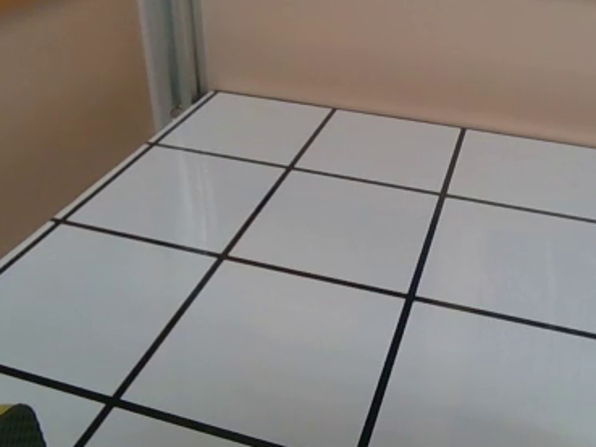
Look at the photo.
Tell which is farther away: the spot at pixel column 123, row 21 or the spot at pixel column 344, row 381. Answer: The spot at pixel column 123, row 21
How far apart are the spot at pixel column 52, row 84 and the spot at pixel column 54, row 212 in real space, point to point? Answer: Approximately 8.0 centimetres
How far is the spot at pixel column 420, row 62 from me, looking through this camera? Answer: Approximately 48.4 centimetres
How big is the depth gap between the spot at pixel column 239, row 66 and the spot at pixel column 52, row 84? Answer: Approximately 12.8 centimetres
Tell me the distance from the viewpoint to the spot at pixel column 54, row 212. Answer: Approximately 41.6 centimetres
